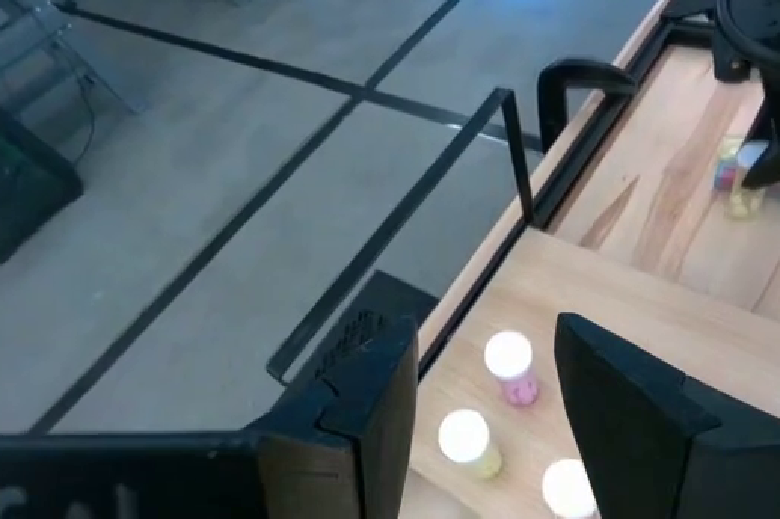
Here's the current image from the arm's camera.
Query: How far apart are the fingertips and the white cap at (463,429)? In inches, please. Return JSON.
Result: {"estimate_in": 6.3}
